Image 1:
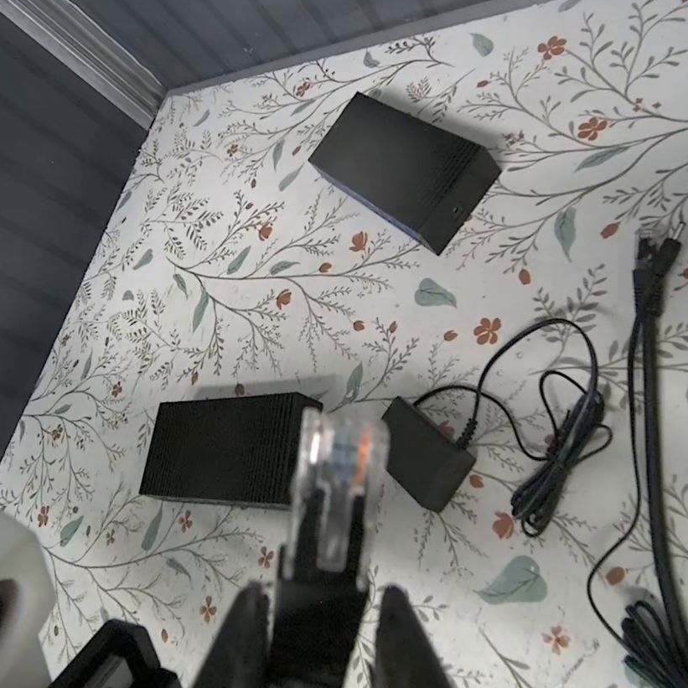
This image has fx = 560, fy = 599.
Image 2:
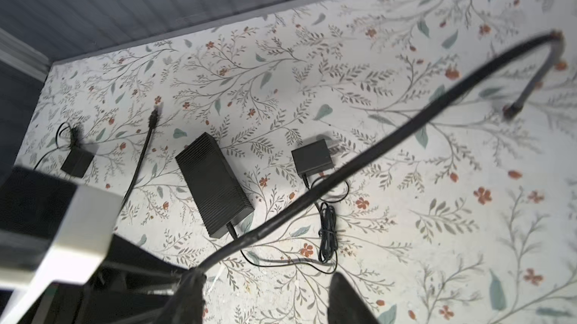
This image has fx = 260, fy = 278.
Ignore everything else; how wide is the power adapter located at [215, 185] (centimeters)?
7.1
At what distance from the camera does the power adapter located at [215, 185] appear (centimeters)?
37.7
